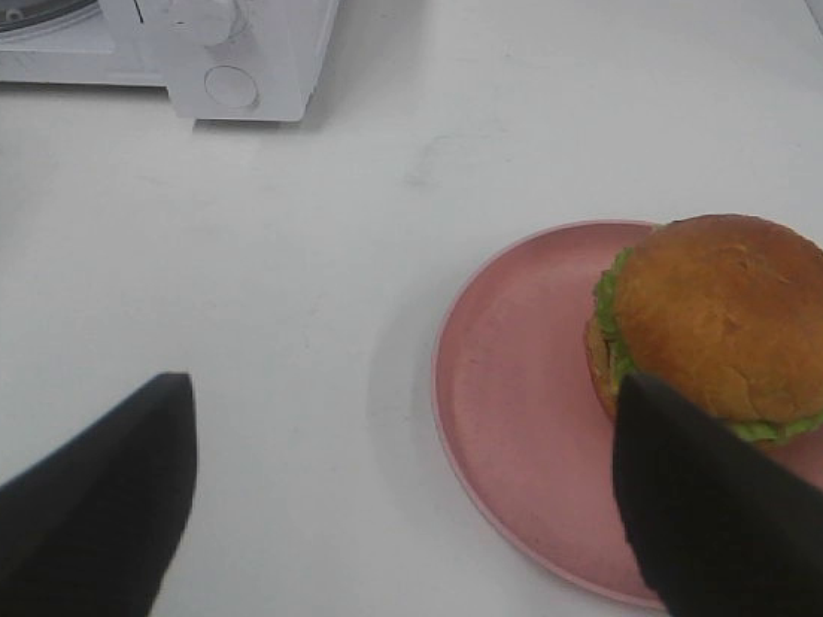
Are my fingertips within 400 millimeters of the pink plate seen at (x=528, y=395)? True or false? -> True
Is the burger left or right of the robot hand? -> right
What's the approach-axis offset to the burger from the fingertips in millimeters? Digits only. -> 168
